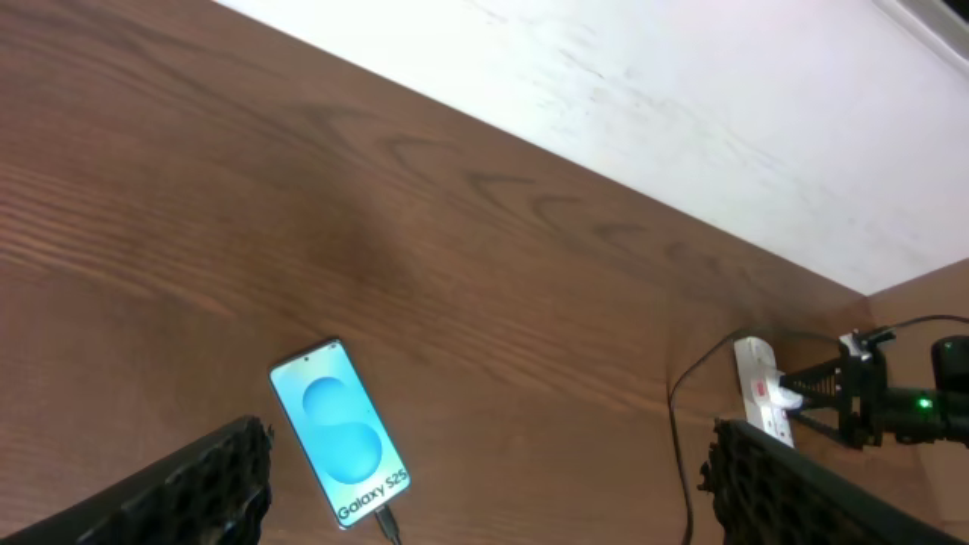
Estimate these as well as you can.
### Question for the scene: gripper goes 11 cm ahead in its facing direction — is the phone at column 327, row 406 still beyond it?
Yep

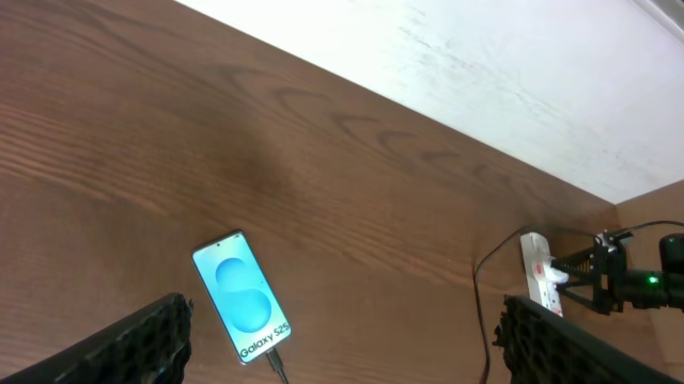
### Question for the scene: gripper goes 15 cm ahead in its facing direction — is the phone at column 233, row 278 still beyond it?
Yep

